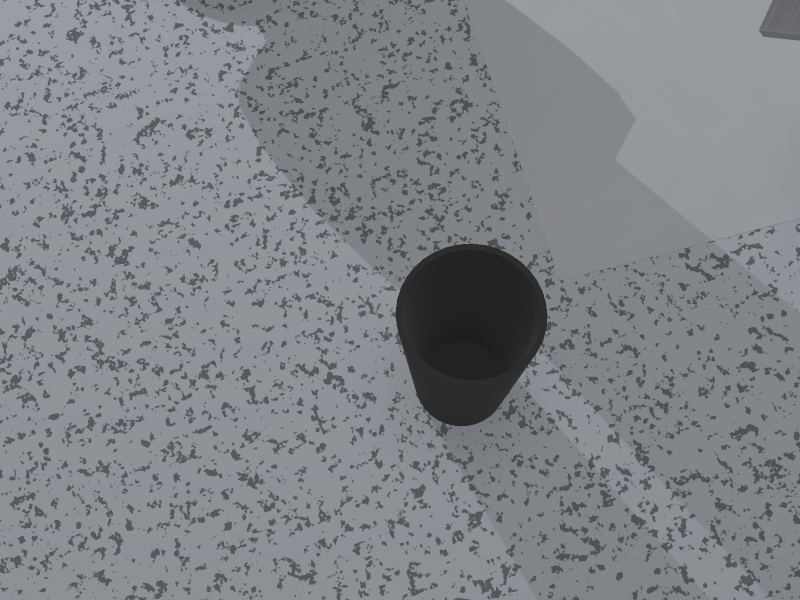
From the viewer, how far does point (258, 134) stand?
772 millimetres

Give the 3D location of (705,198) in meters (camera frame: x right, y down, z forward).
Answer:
(0.171, -0.057, 0.760)

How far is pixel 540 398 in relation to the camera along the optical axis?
720 mm

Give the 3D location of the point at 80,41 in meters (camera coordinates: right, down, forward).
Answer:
(-0.187, -0.151, 0.793)

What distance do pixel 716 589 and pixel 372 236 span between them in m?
0.260

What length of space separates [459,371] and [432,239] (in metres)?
0.079

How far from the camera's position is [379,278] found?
743mm

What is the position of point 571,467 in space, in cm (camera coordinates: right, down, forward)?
(8.9, 8.7, 70.7)

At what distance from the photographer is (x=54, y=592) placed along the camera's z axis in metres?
0.684

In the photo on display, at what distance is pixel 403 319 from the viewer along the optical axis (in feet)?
2.052

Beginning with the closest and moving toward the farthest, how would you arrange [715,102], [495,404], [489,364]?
[495,404] → [489,364] → [715,102]

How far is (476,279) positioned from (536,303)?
0.138ft

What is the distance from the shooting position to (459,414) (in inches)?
26.78

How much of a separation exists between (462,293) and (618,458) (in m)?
0.125

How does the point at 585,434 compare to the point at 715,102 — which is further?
the point at 715,102

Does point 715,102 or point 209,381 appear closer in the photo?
point 209,381

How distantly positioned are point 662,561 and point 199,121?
352 millimetres

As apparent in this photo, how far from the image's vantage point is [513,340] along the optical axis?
681mm

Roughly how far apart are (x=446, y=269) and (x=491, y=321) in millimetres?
59

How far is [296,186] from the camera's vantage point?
761mm

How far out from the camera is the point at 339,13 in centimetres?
80.0

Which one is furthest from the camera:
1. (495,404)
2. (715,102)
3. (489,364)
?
(715,102)

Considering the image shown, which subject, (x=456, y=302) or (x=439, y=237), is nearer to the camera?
(x=456, y=302)
